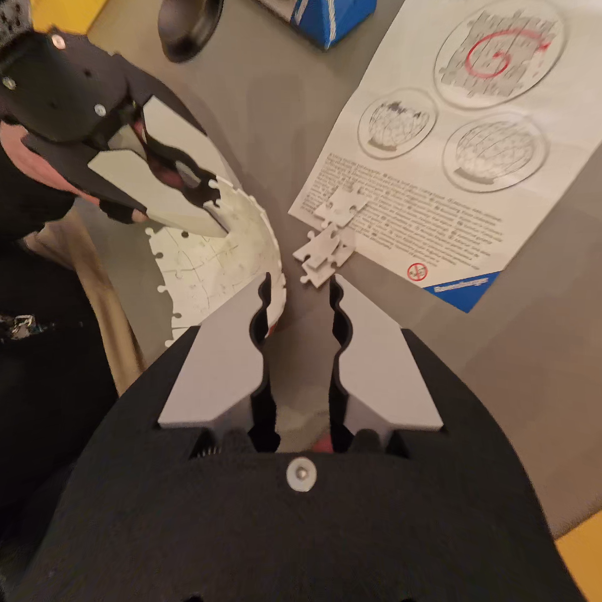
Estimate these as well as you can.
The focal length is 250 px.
Which is further into the scene, pixel column 424, row 274 or pixel column 353, row 81? Format: JSON
Answer:
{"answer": "pixel column 353, row 81"}
Let me check the distance from pixel column 369, row 89 to pixel column 296, row 176. [cm] Roughly is fine. Format: JSON
Answer:
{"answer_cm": 8}
How far is pixel column 248, row 137 away from pixel column 424, row 274? [cm] Roughly is fine. Format: JSON
Answer:
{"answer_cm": 20}
Give me the range from the camera to pixel column 248, row 137. [cm] Roughly is fine. Format: JSON
Answer:
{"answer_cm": 23}
How much distance separates the camera from pixel column 296, row 176? [cm] Roughly is fine. Format: JSON
Answer:
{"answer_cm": 21}
Tell me how far into the scene pixel column 369, row 89 sits, measured from the camera. [cm] Roughly is fine. Format: JSON
Answer:
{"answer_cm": 19}
Determine whether pixel column 294, row 130 is positioned farther from the camera than pixel column 448, row 87. Format: JSON
Answer:
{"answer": true}
